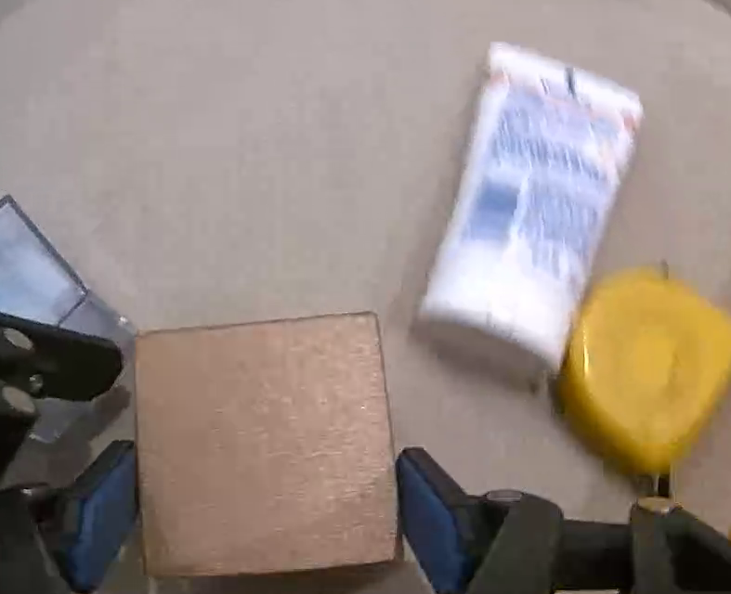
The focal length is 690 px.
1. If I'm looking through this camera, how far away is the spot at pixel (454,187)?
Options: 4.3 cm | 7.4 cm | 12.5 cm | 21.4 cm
21.4 cm
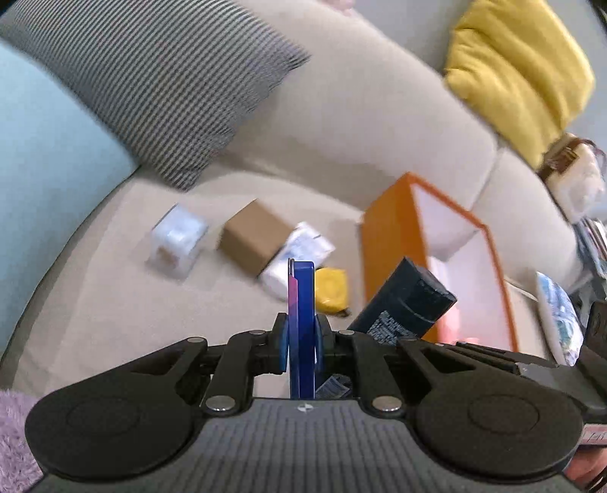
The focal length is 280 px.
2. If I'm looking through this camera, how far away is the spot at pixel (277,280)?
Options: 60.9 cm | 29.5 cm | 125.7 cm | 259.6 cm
29.5 cm
